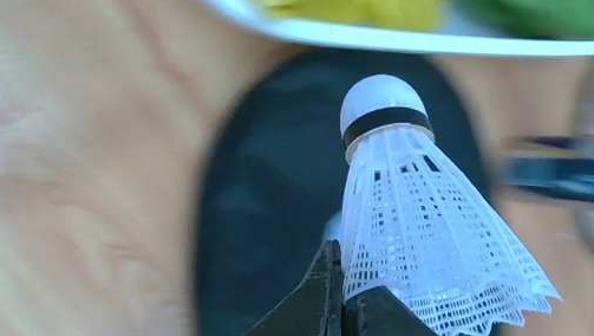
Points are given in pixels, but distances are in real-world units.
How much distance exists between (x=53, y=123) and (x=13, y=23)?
0.05 metres

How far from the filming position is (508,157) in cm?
37.3

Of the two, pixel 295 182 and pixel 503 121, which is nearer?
pixel 295 182

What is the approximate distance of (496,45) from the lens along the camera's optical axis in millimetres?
276

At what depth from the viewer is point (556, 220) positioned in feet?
1.38

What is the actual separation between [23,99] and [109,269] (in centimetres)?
9.0

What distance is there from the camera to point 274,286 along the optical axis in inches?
11.78

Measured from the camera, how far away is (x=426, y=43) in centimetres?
25.5

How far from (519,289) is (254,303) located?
8.03 inches

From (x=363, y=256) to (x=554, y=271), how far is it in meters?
0.37

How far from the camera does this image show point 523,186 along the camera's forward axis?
0.36 metres

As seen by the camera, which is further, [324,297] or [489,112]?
[489,112]

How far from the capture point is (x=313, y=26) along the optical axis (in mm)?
226

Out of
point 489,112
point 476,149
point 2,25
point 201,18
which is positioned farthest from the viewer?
point 489,112

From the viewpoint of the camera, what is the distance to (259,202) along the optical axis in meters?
0.29

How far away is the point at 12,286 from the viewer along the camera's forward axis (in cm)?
25.0

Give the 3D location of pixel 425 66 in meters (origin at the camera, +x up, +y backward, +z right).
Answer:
(0.066, -0.329, 0.084)

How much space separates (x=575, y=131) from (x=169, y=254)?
35.3 cm

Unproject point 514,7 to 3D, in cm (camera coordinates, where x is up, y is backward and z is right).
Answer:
(10.4, -32.2, 14.1)

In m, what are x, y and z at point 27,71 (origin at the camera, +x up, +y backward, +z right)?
(0.045, -0.253, -0.125)

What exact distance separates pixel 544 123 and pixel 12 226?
0.38 metres

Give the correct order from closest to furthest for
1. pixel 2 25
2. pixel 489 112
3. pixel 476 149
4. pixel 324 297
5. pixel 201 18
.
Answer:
pixel 324 297 < pixel 2 25 < pixel 201 18 < pixel 476 149 < pixel 489 112
